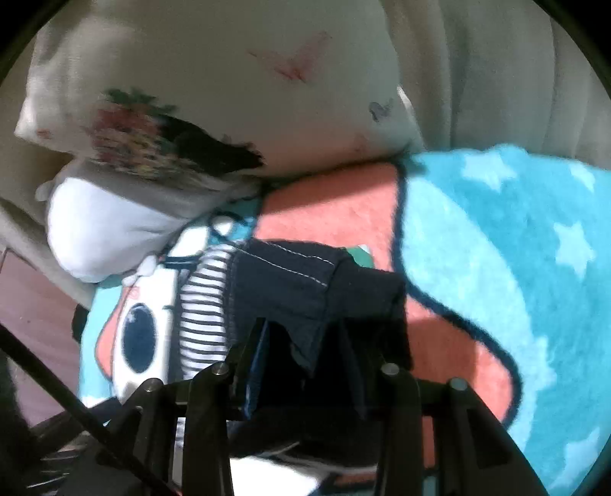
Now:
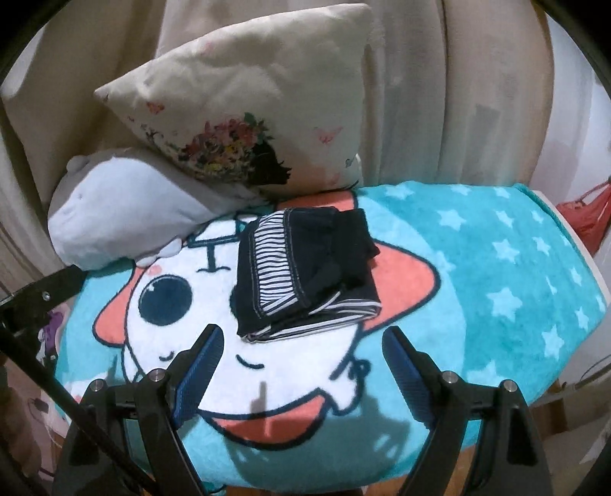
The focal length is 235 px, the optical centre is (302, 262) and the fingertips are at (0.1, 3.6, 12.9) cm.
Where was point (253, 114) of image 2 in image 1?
[117, 87]
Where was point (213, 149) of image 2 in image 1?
[119, 151]
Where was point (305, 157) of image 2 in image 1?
[265, 116]
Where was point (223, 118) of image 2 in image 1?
[90, 114]
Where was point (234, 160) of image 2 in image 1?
[152, 156]
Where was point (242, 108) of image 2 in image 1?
[100, 87]
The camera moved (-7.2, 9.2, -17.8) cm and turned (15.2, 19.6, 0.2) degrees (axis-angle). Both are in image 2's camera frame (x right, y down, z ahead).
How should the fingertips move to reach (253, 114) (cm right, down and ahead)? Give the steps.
In image 1: (117, 87)
Lens distortion: too large to triangulate
Depth by eye ≈ 23.3 cm
Right of the camera ≈ -5.8 cm
Down from the camera ≈ -17.5 cm
Offset = (right, down, depth) - fingertips = (-5.8, -17.5, 23.3) - (0.1, 3.6, 12.9) = (-5.9, -21.1, 10.4) cm
If I closed now, would that point be between the fingertips? no
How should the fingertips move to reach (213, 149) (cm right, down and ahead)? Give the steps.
In image 1: (119, 151)
Lens distortion: too large to triangulate
Depth by eye ≈ 27.3 cm
Right of the camera ≈ -11.9 cm
Down from the camera ≈ -15.2 cm
Offset = (right, down, depth) - fingertips = (-11.9, -15.2, 27.3) - (0.1, 3.6, 12.9) = (-12.0, -18.8, 14.4) cm
If I closed now, would that point be between the fingertips? no
